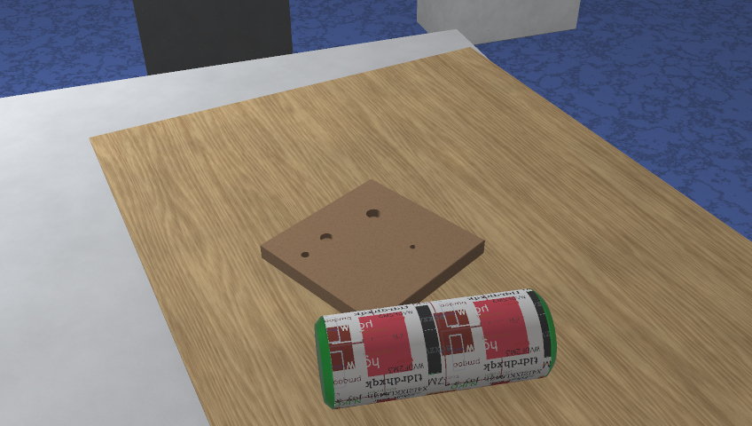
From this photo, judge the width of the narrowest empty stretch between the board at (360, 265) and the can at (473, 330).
About 1.6 cm.
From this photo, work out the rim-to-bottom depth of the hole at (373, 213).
About 0.7 cm.
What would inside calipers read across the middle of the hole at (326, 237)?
About 1.0 cm.
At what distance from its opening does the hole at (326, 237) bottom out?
About 0.4 cm.
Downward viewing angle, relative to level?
About 37 degrees.
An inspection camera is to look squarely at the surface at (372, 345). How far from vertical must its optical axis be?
About 30 degrees.
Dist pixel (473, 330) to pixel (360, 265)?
About 12.4 cm.
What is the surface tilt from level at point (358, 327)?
About 2 degrees.
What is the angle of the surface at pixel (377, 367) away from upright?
About 33 degrees.
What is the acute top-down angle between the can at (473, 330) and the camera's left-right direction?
About 11 degrees.
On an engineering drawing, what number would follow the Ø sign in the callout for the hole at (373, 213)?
About 1.1 cm.
